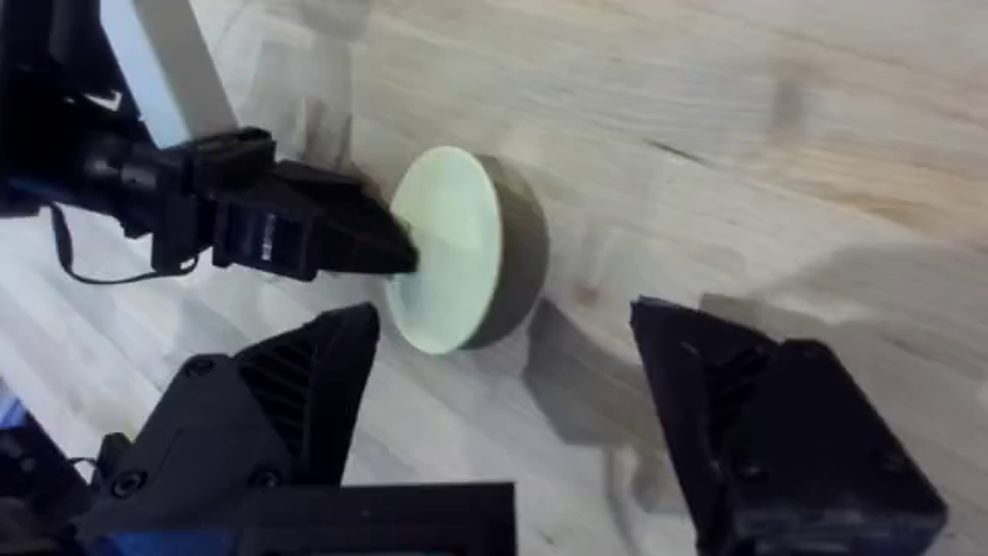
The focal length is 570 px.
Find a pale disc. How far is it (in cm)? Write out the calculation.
Position in the image: (448, 207)
Edge pixels: (439, 353), (451, 147)
Size in pixels = √((451 - 439)² + (353 - 147)²) = 206 px
Physical size ≈ 11.3 cm
Depth = focal length · physical size / size in pixels = 570 · 11.3 / 206 = 31.3 cm
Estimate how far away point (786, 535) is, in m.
0.103
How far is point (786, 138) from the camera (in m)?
0.255
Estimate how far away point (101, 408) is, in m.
0.517
